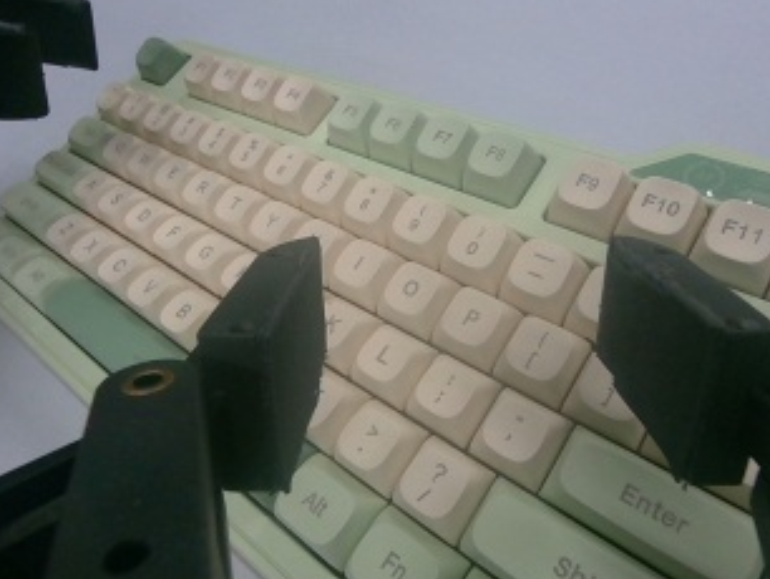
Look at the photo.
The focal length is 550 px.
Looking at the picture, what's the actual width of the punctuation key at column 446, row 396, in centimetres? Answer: 1.8 centimetres or so.
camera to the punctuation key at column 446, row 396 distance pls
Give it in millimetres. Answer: It's roughly 129 millimetres from the lens.
